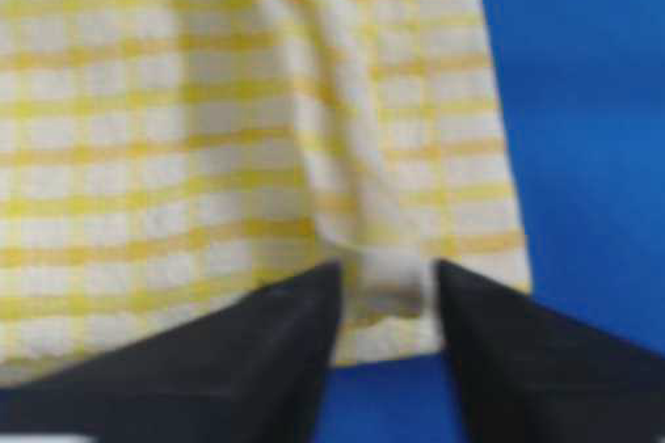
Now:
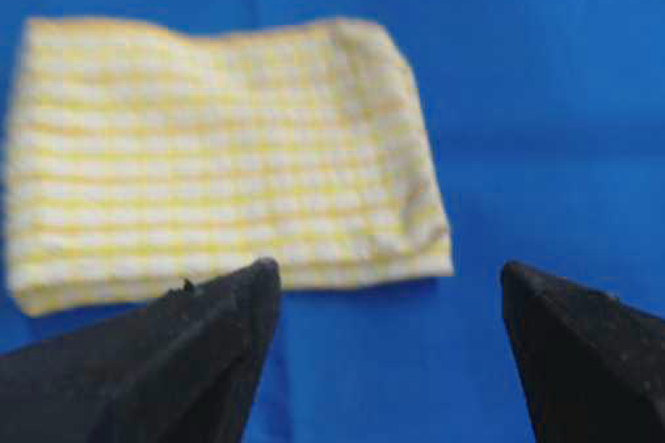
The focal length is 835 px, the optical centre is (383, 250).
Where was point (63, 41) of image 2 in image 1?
out of view
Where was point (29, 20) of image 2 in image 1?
out of view
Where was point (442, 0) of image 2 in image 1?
out of view
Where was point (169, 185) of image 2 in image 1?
[14, 171]
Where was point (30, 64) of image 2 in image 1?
out of view
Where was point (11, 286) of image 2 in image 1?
out of view
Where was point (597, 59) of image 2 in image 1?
out of view
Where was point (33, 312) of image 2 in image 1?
out of view
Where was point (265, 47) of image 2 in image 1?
out of view
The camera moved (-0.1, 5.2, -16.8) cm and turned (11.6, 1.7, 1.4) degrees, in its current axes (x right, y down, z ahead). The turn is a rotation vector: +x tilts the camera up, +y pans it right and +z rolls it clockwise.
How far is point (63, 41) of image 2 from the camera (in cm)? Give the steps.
Same point in image 1: out of view, so can't triangulate
Estimated depth ≈ 39.3 cm
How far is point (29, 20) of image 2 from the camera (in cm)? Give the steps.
Same point in image 1: out of view, so can't triangulate
Estimated depth ≈ 40.3 cm
